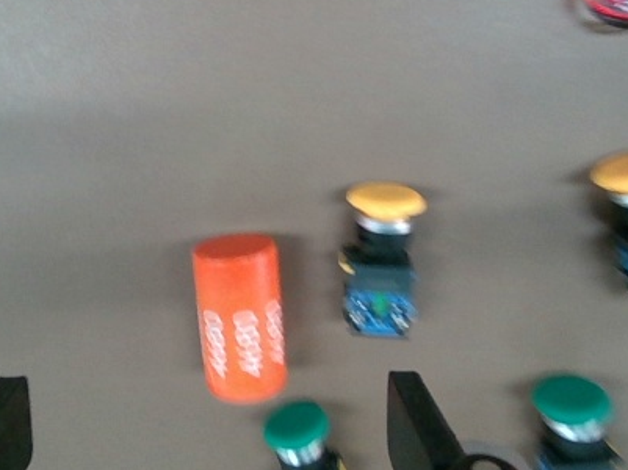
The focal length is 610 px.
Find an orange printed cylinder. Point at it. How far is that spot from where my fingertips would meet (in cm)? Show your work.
Where the fingertips would meet: at (212, 388), depth: about 16.4 cm
Orange printed cylinder: at (238, 317), depth: about 31.9 cm
Ahead = object depth - fingertip depth = 31.9 - 16.4 = 15.5 cm
Right of the fingertips: about 0.4 cm
Down from the fingertips: about 2.1 cm
Total distance = sqrt(ahead^2 + right^2 + down^2) = sqrt(15.5^2 + 0.4^2 + 2.1^2) = 15.6 cm
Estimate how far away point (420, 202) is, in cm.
31.5
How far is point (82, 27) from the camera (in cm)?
33.9
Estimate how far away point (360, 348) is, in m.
0.358
